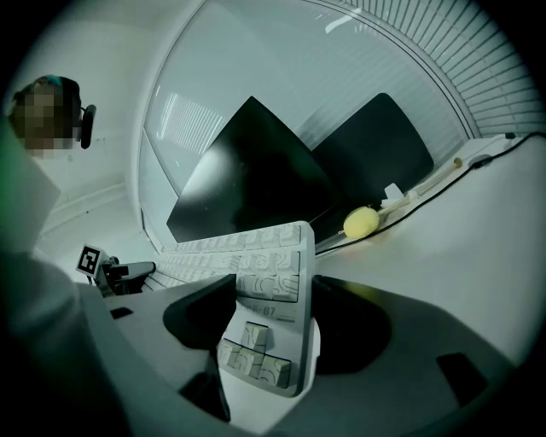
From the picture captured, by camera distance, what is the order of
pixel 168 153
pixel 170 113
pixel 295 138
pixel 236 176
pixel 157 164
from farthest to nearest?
pixel 157 164
pixel 168 153
pixel 170 113
pixel 236 176
pixel 295 138

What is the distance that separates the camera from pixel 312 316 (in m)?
0.075

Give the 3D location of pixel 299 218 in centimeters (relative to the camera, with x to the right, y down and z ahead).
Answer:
(6.3, 1.2, 30.5)

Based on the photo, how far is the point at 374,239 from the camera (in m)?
0.250

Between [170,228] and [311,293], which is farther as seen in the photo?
[170,228]

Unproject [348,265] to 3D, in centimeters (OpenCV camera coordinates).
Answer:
(16.6, 11.5, 25.2)

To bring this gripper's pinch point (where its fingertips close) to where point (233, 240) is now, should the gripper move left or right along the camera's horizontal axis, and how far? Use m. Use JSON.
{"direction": "left", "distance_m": 0.030}

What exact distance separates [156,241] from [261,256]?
8.480ft

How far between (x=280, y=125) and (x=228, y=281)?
1.063 ft

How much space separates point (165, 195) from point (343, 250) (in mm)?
1324

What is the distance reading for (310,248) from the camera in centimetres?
9.3

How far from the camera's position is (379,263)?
0.195 meters

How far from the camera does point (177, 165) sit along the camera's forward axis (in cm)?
71.3

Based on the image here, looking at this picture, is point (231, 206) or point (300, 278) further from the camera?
point (231, 206)

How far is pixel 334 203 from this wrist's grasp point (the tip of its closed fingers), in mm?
233

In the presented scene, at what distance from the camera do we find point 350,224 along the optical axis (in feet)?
0.950

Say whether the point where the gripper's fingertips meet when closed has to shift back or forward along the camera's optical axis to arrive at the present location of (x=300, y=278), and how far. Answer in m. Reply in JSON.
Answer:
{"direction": "back", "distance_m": 0.028}

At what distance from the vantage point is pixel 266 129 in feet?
0.928

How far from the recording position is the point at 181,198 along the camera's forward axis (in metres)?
0.432

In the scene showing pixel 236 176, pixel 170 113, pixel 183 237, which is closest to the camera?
pixel 236 176

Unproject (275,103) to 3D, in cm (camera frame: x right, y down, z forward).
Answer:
(0.5, -38.1, 36.6)

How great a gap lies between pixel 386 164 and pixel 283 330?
15.75 inches

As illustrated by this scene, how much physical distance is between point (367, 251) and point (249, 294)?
0.274m

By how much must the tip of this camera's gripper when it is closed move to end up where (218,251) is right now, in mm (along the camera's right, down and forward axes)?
(-46, -17, 9)

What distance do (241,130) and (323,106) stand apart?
10.25 inches

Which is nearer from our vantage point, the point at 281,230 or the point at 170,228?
the point at 281,230

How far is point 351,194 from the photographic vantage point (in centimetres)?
32.8
